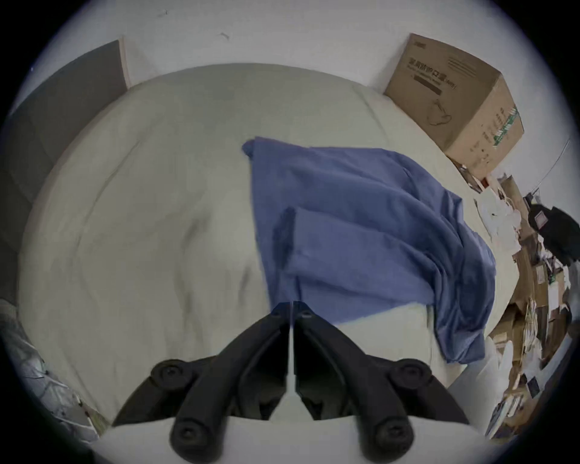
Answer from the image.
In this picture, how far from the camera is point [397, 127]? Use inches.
About 15.2 inches.
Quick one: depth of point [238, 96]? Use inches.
About 11.5 inches.
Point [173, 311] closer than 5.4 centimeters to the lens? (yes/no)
No.
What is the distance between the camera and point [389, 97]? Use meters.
About 0.690 meters.
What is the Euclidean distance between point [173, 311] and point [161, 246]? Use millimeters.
About 61 millimeters.
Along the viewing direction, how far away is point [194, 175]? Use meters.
About 0.172 meters.
